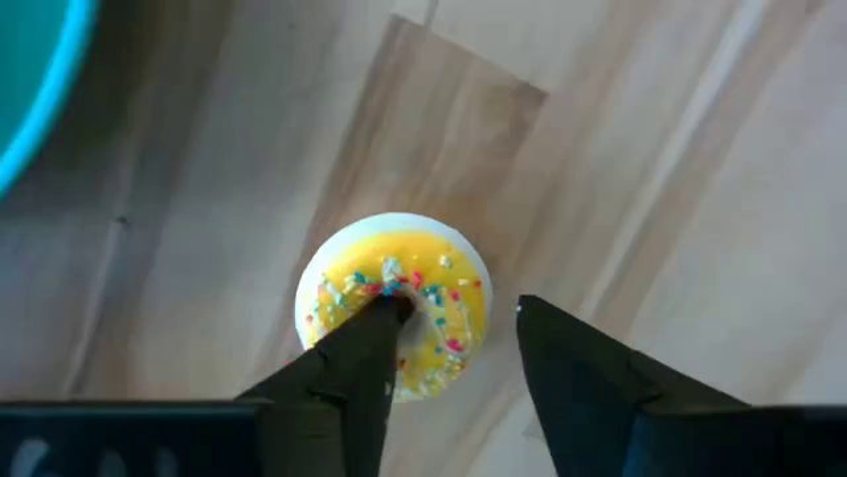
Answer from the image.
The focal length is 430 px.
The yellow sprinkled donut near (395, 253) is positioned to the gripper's left.
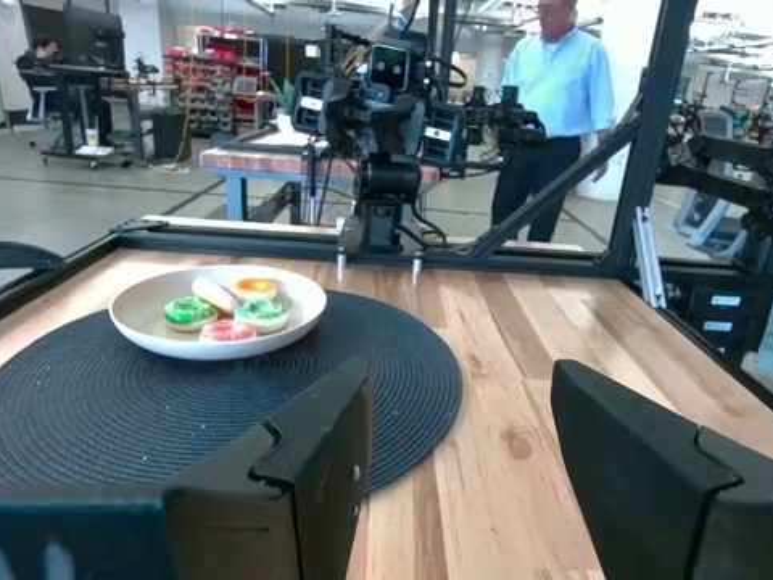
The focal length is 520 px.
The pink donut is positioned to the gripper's left.
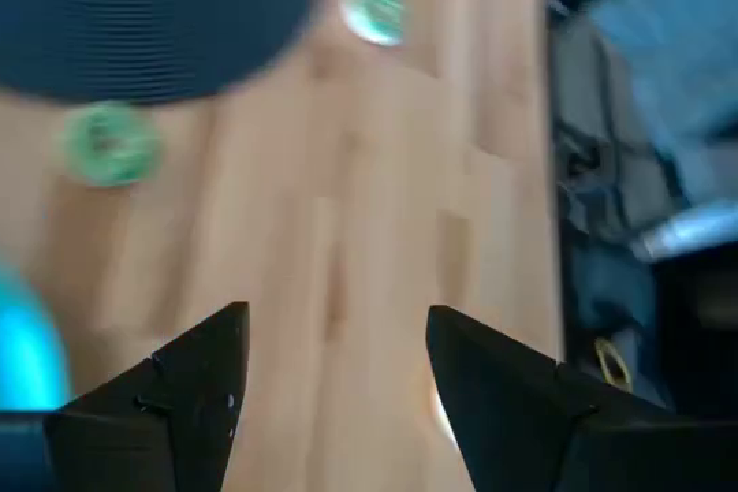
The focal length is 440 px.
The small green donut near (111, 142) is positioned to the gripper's left.
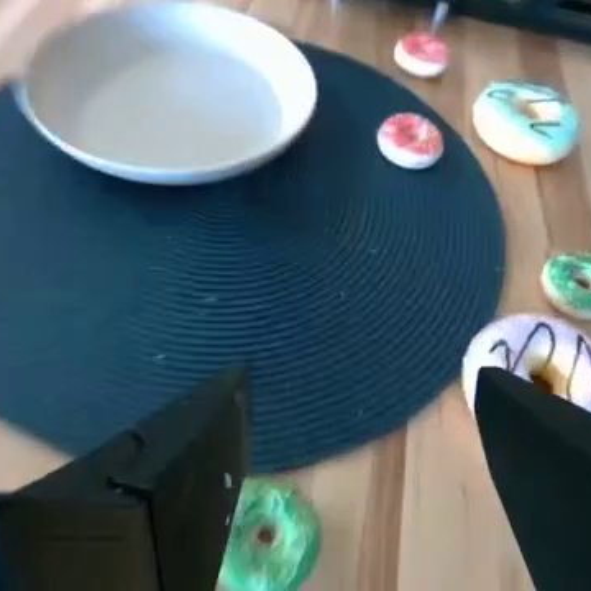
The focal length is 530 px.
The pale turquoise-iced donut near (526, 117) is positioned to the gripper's right.
